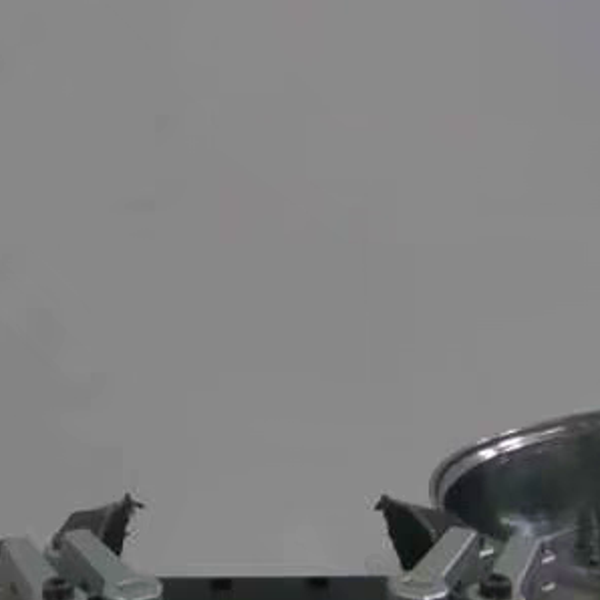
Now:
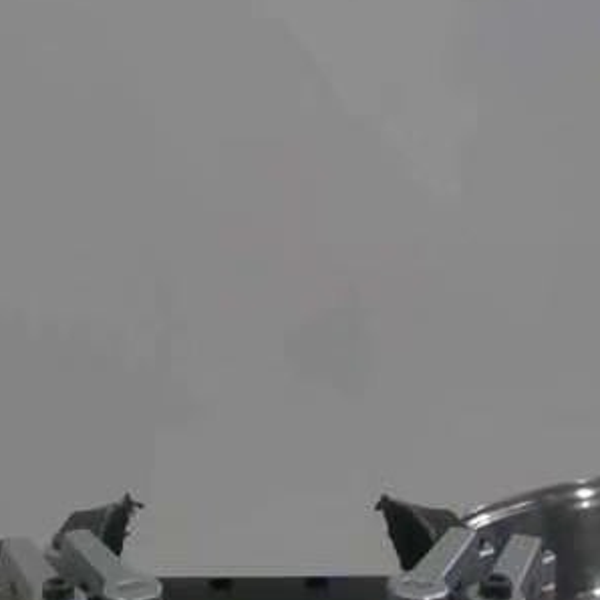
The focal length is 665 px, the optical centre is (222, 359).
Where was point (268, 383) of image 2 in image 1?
[287, 308]
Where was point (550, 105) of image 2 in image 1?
[598, 17]
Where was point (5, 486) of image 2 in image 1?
[14, 407]
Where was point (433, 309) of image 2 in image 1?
[462, 234]
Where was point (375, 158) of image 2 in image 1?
[408, 70]
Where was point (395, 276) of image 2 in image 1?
[423, 199]
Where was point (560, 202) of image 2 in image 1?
out of view
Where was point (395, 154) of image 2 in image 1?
[429, 66]
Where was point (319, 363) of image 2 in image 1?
[340, 288]
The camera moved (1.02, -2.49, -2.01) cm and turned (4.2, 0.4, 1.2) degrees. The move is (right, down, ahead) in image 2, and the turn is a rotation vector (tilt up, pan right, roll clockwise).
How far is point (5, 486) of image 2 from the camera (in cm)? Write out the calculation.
Same point in image 1: (14, 407)
Lens distortion: small
Corrected for the turn = (14, 407) rotated by (-4.2, -0.4, -1.2) degrees = (9, 461)
Parallax in y = 461 - 486 = -25 px
Pixels from centre = 461 - 359 = 102 px
Depth = (focal length * move down - pixels from centre * move ahead) / parallax = (665 * (-2.49) - 102 * (-2.01)) / (-25) = (-1655.85 - (-205.02)) / (-25) = -1450.83 / (-25) = 58.0 cm
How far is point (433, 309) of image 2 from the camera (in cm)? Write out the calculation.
Same point in image 1: (462, 234)
Lens distortion: small
Corrected for the turn = (462, 234) rotated by (-4.2, -0.4, -1.2) degrees = (452, 279)
Parallax in y = 279 - 309 = -30 px
Pixels from centre = 279 - 359 = -80 px
Depth = (focal length * move down - pixels from centre * move ahead) / parallax = (665 * (-2.49) - (-80) * (-2.01)) / (-30) = (-1655.85 - 160.8) / (-30) = -1816.65 / (-30) = 60.6 cm
